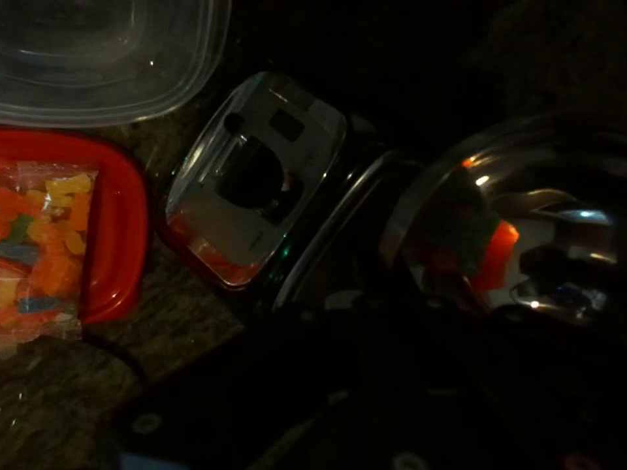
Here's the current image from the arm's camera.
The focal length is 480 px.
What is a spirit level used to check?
A spirit level is used to check whether a surface is perfectly horizontal or vertical.
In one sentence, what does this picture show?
A dimly lit countertop holds a clear plastic container, a red lid or tray with a bag of colourful candy-like pieces on it, and a shiny metal bowl, with a dark gripper in the foreground.
How much further from the lens than the surface at (108, 313) is the surface at (618, 83), in inches? No need to be exact. Digits only.
10
Can you tell how far the surface at (609, 214) is from the camera, in inches? No need to be exact. Digits only.
7
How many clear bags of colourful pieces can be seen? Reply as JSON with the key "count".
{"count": 1}
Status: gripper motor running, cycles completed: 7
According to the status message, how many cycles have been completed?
7 cycles
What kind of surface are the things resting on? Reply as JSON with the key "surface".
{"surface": "speckled countertop"}
